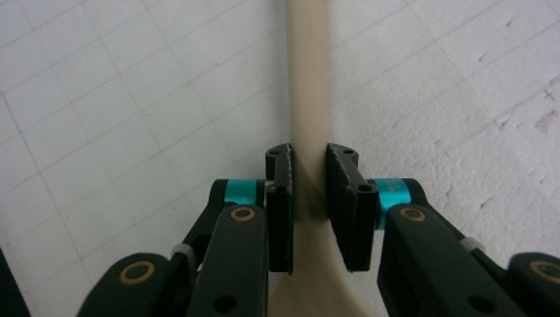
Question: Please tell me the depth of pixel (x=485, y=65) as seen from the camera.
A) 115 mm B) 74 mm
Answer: A) 115 mm

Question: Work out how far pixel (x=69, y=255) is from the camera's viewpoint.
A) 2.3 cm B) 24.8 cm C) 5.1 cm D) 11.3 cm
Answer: D) 11.3 cm

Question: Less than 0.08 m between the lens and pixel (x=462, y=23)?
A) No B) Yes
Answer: A) No

